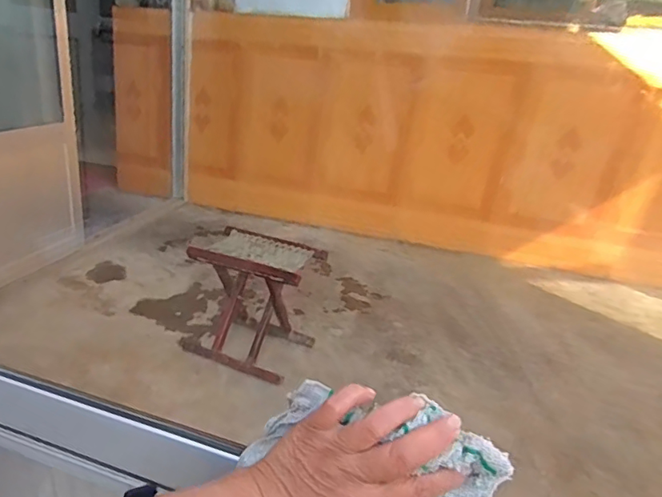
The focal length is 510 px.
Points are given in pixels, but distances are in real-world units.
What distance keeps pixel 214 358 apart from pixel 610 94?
1.683m

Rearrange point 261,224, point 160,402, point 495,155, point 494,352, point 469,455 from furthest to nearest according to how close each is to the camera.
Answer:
point 261,224 > point 495,155 > point 494,352 > point 160,402 > point 469,455

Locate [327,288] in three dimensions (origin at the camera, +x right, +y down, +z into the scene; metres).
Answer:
(-0.020, 0.148, 1.812)

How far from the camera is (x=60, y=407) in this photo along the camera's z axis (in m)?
0.565

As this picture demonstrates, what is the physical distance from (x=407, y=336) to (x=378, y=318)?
113mm

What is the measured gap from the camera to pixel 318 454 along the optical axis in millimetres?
348

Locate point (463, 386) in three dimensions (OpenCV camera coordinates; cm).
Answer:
(35.3, 38.2, 143.2)

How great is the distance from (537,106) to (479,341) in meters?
1.006

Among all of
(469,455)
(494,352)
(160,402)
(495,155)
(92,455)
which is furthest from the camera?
(495,155)

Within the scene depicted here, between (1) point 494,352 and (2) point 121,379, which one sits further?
(1) point 494,352

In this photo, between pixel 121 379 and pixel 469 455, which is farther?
pixel 121 379

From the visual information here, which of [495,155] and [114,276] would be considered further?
[495,155]

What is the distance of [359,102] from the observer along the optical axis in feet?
7.642

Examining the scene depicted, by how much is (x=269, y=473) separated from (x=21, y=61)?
5.212 feet

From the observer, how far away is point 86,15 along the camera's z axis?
6.312ft

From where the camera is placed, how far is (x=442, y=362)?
5.009 feet

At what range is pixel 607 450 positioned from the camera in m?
1.229

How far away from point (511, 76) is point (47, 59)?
1631mm

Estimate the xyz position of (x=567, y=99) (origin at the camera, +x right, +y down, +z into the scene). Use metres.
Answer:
(0.840, -0.526, 2.107)

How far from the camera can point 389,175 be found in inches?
95.17

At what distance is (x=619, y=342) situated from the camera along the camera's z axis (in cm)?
178.5

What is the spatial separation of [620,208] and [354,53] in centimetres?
121.9

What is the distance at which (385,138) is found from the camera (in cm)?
237.0
